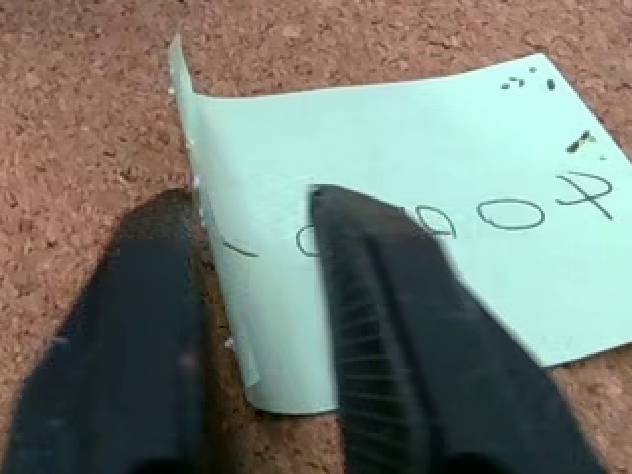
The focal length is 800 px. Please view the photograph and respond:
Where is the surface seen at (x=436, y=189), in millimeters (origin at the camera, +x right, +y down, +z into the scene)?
(17, -7, 121)

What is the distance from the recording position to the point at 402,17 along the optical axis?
143 millimetres

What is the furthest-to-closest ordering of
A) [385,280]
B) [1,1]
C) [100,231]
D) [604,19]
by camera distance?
[604,19], [1,1], [100,231], [385,280]

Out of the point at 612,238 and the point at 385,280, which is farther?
the point at 612,238

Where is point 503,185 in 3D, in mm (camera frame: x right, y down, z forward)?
(27, -8, 124)

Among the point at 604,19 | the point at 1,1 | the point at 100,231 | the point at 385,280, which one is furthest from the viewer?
the point at 604,19

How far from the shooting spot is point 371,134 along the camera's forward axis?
0.410ft

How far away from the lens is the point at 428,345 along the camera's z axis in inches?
2.85

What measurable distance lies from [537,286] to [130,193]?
56 millimetres

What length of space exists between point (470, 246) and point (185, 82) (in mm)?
49

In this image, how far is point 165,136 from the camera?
117 mm

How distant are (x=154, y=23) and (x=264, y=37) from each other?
0.019 meters

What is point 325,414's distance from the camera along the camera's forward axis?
0.098 metres

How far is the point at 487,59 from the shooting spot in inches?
5.52

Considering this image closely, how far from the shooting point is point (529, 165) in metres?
0.127

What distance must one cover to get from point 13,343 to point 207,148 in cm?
4.0

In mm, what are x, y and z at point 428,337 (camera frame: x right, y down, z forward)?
(9, 9, 73)

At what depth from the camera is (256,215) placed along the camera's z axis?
11.1cm

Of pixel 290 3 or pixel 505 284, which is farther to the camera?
pixel 290 3

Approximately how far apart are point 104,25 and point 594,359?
0.088 m

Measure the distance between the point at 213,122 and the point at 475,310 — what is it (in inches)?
2.25

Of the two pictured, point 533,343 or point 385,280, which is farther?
point 533,343

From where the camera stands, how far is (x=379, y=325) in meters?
0.076
